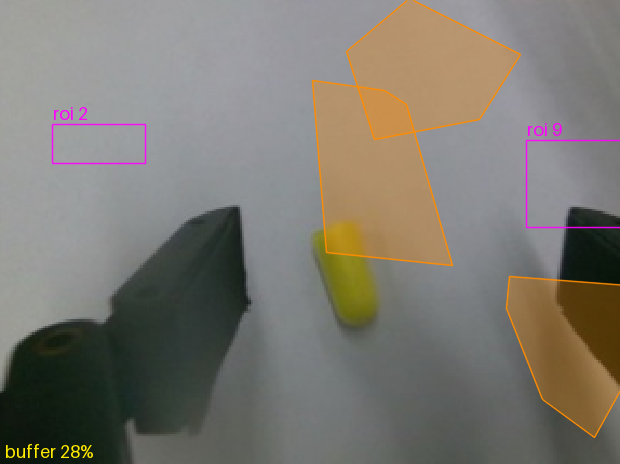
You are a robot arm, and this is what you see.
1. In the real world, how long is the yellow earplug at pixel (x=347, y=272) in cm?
Approximately 2.6 centimeters.
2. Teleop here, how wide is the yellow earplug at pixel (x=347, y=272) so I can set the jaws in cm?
Approximately 1.2 centimeters.
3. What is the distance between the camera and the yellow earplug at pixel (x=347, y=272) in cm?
Approximately 11.6 centimeters.
